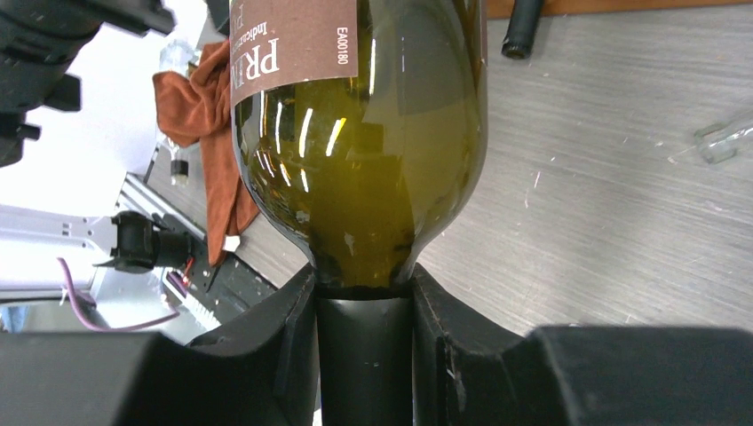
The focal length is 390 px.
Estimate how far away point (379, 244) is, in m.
0.10
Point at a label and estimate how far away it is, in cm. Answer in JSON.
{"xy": [294, 35], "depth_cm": 8.3}
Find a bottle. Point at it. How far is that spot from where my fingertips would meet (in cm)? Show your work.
Where the fingertips would meet: at (364, 264), depth ≈ 14.9 cm
Bottle: at (359, 135), depth ≈ 8.6 cm
Forward = object depth − fingertip depth = 8.6 − 14.9 = -6.3 cm
Right of the fingertips ≈ 0.0 cm
Down from the fingertips ≈ -3.7 cm
Distance = √(forward² + right² + down²) = √((-6.3)² + 0.0² + (-3.7)²) = 7.3 cm
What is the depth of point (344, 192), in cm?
8.9
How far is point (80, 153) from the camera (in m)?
0.77
